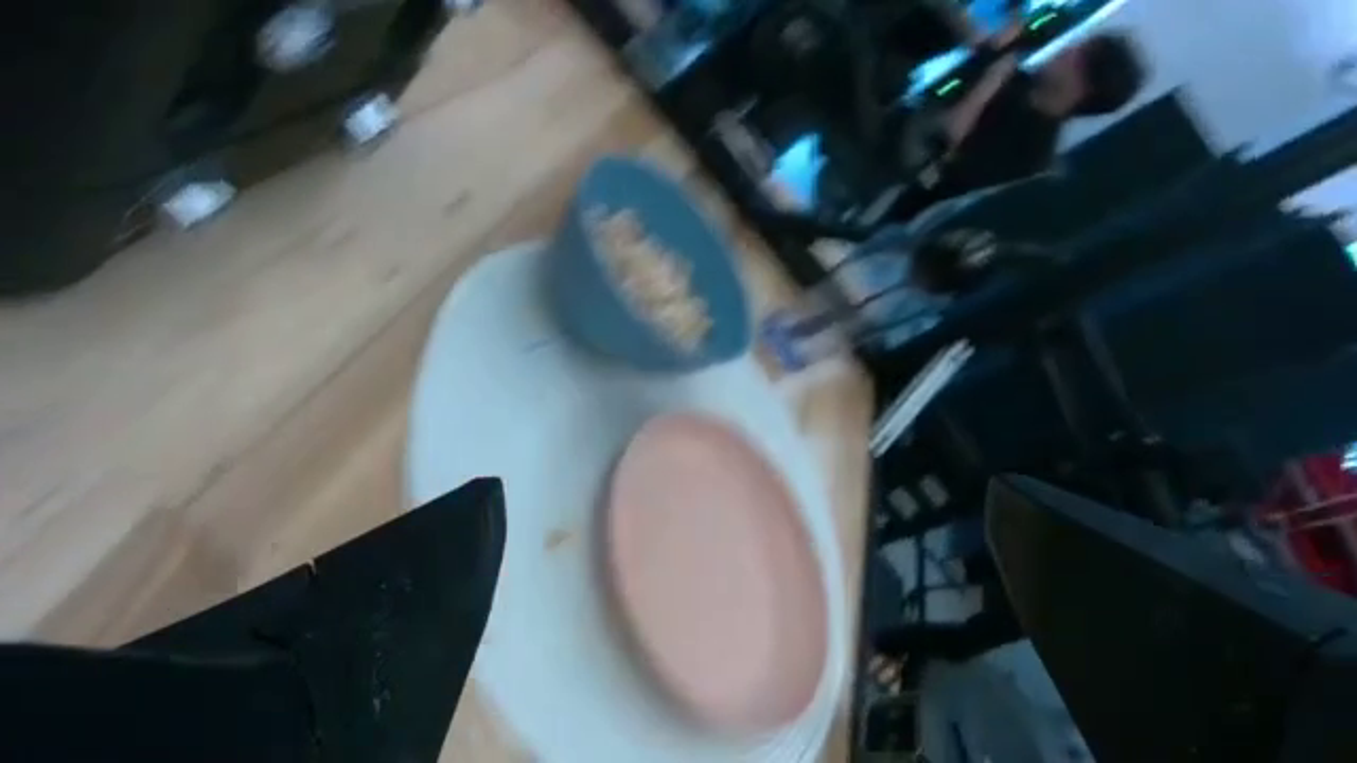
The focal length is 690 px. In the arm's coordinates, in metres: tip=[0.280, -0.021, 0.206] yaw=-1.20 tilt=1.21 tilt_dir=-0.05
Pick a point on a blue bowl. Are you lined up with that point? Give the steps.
Blue bowl: at (624, 183)
Spot straight below the gripper: (228, 728)
Error right in the picture: about 0.091 m
Error up in the picture: about 0.333 m
Picture right, in the arm's axes = (cos(yaw), sin(yaw)) = (cos(-1.20), sin(-1.20)) = (0.362, -0.932)
Picture up, in the arm's axes = (-sin(yaw), cos(yaw)) = (0.932, 0.362)
Move = error right * picture right + error up * picture up = 0.091 * (0.362, -0.932) + 0.333 * (0.932, 0.362) = (0.343, 0.036) m
Target = tip + move = (0.280, -0.021) + (0.343, 0.036) = (0.623, 0.015) m
Distance to move = sqrt(0.343^2 + 0.036^2) = 0.345 m
Lined up (within 0.02 m)? 0.345 >= 0.02, so no
